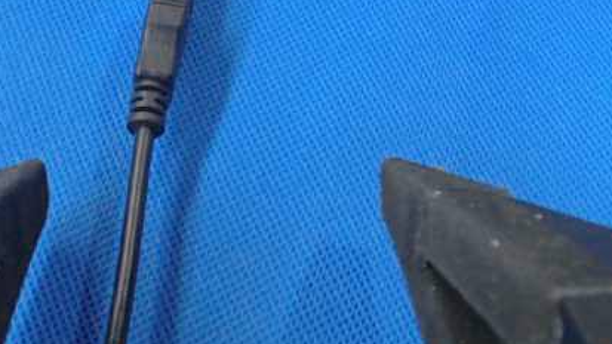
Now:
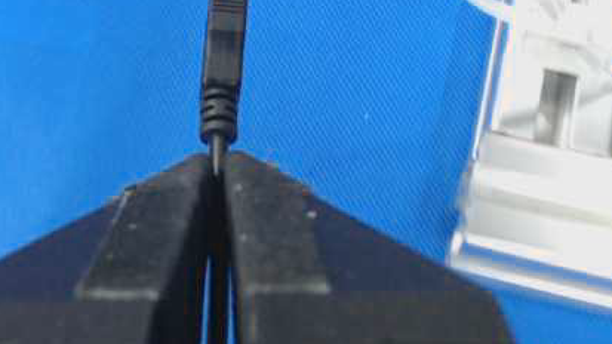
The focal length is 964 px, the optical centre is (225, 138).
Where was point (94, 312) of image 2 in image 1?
on the gripper
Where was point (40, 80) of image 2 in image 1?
out of view
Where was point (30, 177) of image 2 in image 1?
out of view
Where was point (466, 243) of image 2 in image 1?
out of view
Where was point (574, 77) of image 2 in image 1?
out of view
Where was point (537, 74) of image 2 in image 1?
out of view
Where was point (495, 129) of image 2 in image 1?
out of view
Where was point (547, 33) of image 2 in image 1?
out of view
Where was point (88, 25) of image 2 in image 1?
out of view
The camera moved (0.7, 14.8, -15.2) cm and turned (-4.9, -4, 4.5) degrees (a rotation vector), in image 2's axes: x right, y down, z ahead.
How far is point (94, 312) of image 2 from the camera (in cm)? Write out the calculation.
Match in image 1: it moves with the camera, so can't triangulate
Depth by eye ~ 7.8 cm
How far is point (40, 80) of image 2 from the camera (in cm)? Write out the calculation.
Match in image 1: out of view, so can't triangulate
Depth by eye ~ 26.7 cm
